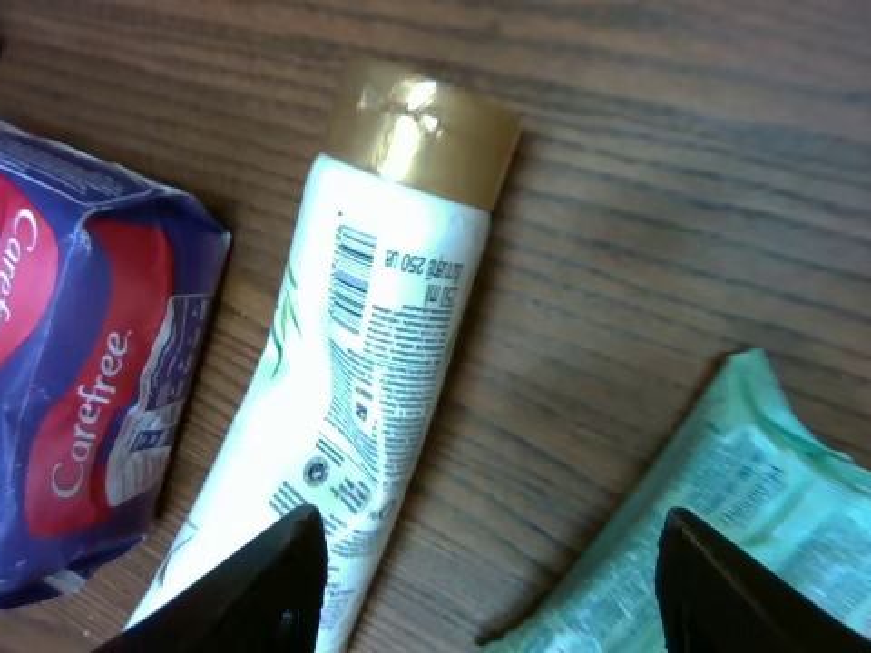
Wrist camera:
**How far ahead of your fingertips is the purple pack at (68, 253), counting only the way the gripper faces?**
70 mm.

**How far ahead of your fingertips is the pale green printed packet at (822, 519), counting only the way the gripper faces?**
38 mm.

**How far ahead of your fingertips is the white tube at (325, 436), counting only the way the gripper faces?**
63 mm.

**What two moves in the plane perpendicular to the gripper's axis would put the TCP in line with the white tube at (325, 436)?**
45 mm left; 25 mm down.

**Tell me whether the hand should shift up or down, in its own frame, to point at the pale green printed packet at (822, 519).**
Down.

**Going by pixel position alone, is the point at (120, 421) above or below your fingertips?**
Above.

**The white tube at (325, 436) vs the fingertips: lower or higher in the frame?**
Higher.

